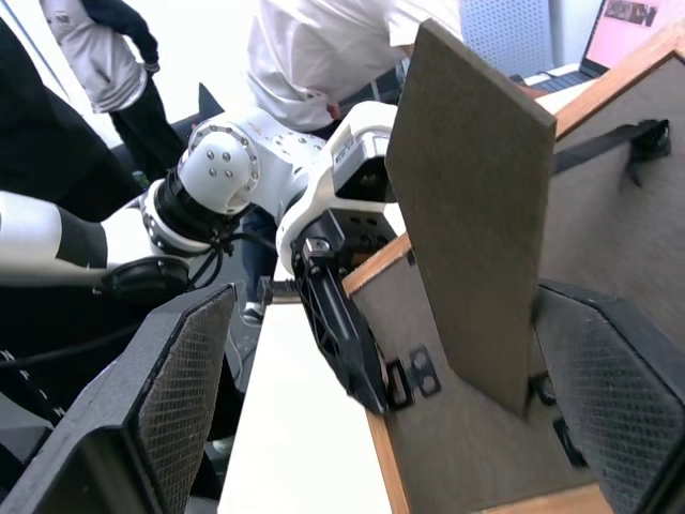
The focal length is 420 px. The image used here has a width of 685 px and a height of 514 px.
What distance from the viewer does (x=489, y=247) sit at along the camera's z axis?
0.339 feet

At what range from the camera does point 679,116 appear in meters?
0.137

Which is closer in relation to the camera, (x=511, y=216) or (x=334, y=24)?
(x=511, y=216)

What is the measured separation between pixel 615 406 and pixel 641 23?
2.953 feet

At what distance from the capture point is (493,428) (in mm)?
149

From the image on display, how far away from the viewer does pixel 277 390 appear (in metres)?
0.366

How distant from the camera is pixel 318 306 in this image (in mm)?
205

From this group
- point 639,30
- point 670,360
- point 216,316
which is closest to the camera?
point 670,360

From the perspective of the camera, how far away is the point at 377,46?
3.115 ft

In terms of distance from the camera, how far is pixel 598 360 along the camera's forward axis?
7.5cm

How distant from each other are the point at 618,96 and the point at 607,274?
0.231 ft

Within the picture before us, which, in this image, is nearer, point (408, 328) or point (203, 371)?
point (203, 371)

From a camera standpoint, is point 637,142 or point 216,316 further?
point 637,142

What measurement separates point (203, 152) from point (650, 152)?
23.6 centimetres

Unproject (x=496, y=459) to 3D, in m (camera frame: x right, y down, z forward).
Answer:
(0.056, 0.071, 0.146)

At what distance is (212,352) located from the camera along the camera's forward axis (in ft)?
0.283

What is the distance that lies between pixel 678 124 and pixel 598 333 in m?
0.105

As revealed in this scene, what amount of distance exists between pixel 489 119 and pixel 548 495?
0.118m

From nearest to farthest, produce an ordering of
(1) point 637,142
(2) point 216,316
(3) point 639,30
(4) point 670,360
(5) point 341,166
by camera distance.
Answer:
(4) point 670,360, (2) point 216,316, (1) point 637,142, (5) point 341,166, (3) point 639,30

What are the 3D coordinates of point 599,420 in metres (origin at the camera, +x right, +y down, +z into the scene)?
(0.047, 0.029, 0.075)

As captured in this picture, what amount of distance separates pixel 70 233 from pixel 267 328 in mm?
182

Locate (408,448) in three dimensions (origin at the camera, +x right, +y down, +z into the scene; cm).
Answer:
(2.9, 7.9, 17.3)

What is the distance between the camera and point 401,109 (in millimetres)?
113
